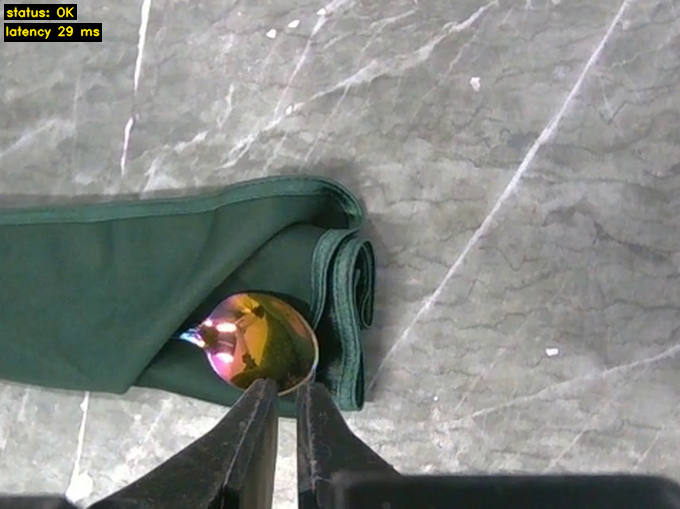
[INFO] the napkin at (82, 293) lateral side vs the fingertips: left
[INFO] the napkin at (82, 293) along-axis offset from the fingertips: 4.5 inches
